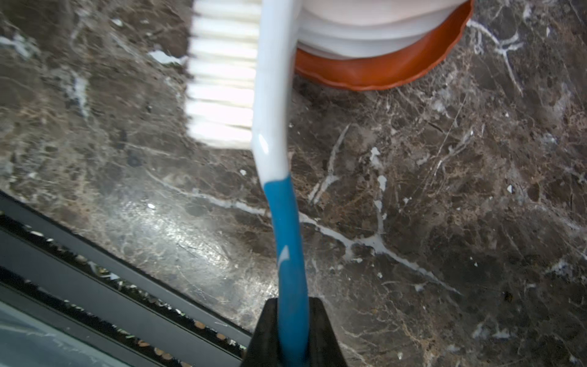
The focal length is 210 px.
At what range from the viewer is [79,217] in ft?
0.472

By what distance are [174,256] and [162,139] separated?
3.18 inches

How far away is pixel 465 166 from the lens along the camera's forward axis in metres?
0.193

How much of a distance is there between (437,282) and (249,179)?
0.190m

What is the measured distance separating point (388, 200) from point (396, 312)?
0.305 ft

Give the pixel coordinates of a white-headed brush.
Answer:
[286, 237]

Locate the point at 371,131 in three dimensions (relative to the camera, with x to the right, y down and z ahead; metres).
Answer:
(0.069, -0.045, 0.178)

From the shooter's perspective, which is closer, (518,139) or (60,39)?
(60,39)

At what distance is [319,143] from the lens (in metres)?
0.170

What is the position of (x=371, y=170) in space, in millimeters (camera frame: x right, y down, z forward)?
(70, -14, 178)

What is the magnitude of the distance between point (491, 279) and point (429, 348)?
8.7 cm

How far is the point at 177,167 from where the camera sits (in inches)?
6.04

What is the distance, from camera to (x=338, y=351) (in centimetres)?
6.1

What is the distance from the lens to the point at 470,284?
0.639 feet

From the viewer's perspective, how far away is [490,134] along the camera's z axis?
0.197 metres

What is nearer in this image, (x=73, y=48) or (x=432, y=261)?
(x=73, y=48)

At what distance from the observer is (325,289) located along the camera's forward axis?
0.172 m

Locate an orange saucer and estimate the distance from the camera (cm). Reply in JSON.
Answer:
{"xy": [381, 73], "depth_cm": 17.1}
